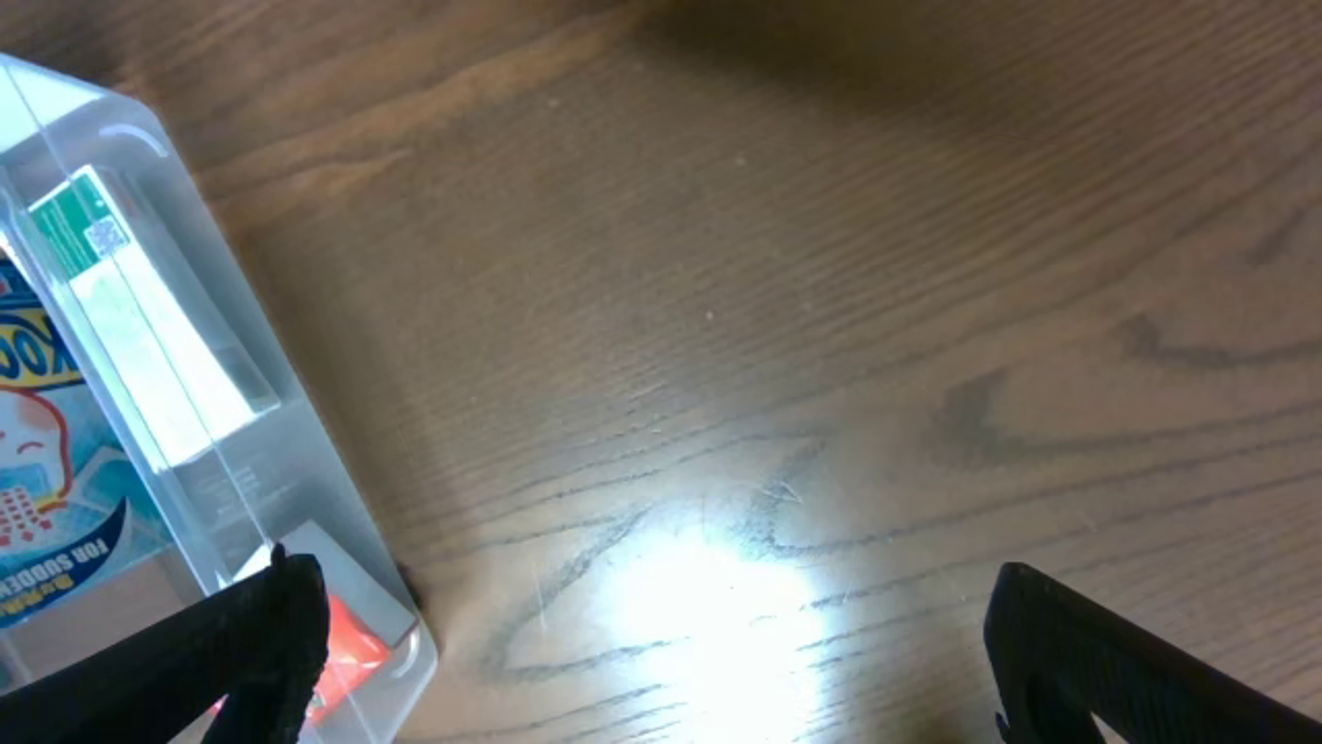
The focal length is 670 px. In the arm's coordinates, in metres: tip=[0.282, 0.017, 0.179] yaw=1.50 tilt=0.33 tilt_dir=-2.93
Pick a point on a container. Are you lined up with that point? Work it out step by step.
Container: pixel (139, 286)
Going straight down, the gripper lands at: (701, 403)
Error right in the image: about -0.227 m
Error up in the image: about 0.050 m
Image right, in the arm's axes = (cos(yaw), sin(yaw)) = (cos(1.50), sin(1.50)) = (0.071, 0.997)
Image up, in the arm's axes = (-sin(yaw), cos(yaw)) = (-0.997, 0.071)
Move = error right * image right + error up * image up = -0.227 * (0.071, 0.997) + 0.050 * (-0.997, 0.071) = (-0.066, -0.223) m
Goal = tip + move = (0.282, 0.017) + (-0.066, -0.223) = (0.216, -0.206) m
Distance to move = sqrt((-0.066)^2 + (-0.223)^2) = 0.233 m
Lined up (within 0.02 m)? 0.233 >= 0.02, so no
